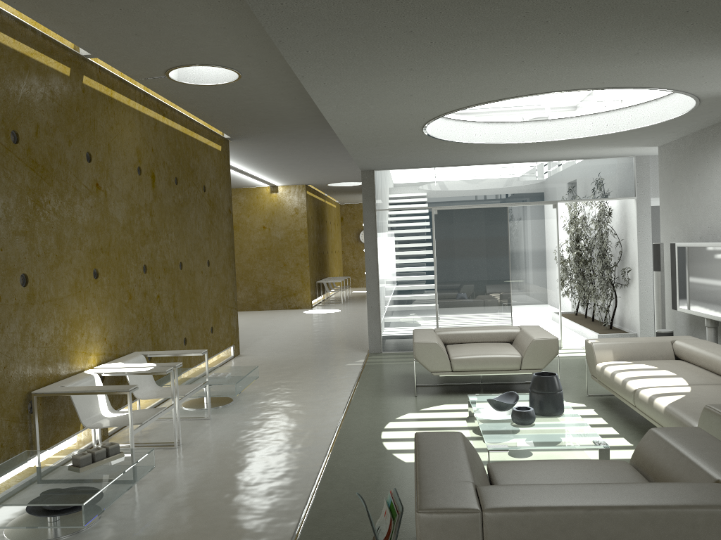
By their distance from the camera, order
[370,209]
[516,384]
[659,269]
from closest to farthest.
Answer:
[516,384]
[659,269]
[370,209]

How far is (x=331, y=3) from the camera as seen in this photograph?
2.87m

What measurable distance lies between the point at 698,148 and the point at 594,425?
363cm

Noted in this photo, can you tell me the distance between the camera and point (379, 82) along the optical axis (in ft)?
14.0

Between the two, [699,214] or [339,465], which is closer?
[339,465]

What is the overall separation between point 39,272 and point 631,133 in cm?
604

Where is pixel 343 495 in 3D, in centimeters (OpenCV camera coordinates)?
(-11, 144, 398)

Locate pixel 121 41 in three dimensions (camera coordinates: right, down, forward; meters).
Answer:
(-1.91, -1.82, 4.98)

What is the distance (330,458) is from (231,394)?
1815mm

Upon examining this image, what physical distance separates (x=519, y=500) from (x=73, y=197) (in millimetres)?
4246

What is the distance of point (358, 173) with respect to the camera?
47.7 feet

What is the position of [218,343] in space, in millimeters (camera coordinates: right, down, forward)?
(-1967, 1020, 8659)

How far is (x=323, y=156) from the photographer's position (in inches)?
458

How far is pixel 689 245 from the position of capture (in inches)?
264

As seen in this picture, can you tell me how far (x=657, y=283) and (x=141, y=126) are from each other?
20.3 feet

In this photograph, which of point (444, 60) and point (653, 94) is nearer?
point (444, 60)

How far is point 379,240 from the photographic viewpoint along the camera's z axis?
9196 mm

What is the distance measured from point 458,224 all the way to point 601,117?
274 cm

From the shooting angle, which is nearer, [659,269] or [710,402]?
[710,402]

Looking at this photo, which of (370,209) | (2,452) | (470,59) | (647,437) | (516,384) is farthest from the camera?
(370,209)

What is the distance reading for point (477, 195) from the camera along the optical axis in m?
9.05

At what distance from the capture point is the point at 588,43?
3617 mm

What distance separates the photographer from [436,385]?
274 inches
